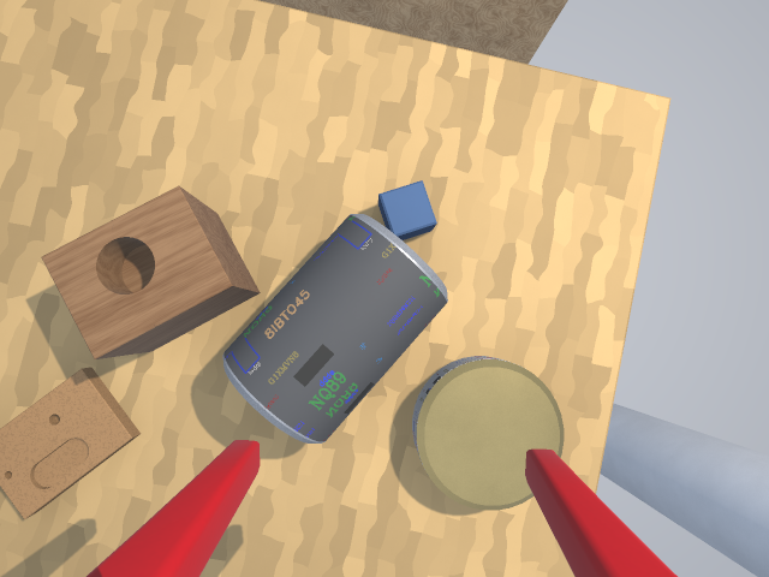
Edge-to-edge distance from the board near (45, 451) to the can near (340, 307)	3.1 in
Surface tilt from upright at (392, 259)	89 degrees
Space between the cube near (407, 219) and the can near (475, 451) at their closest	3.3 in
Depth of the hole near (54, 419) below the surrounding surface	0.2 in
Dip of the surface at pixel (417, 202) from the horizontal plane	0 degrees
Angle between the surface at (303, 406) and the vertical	66 degrees
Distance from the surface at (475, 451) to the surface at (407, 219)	5.4 in
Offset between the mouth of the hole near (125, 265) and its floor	1.0 in
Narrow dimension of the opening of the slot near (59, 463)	0.6 in
